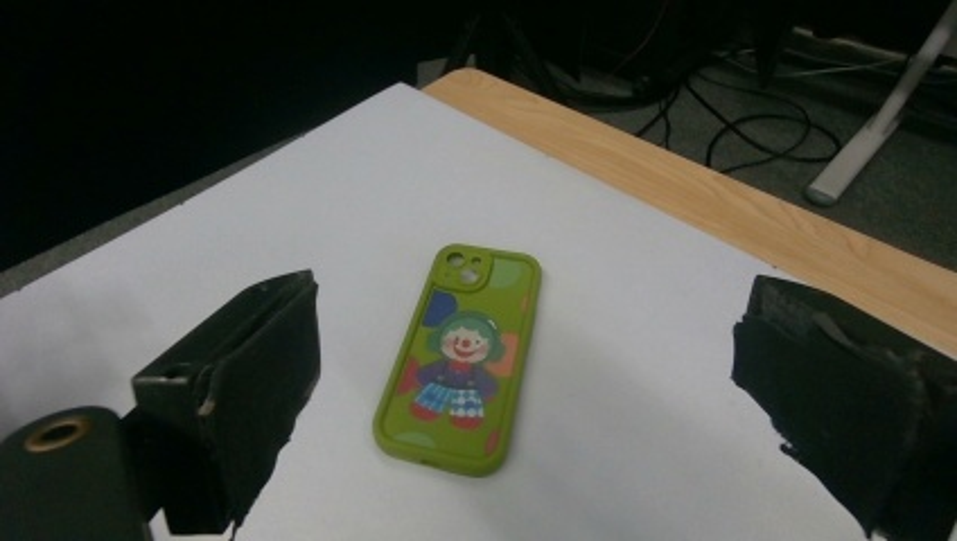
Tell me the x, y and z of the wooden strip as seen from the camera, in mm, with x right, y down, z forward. (295, 10, 350)
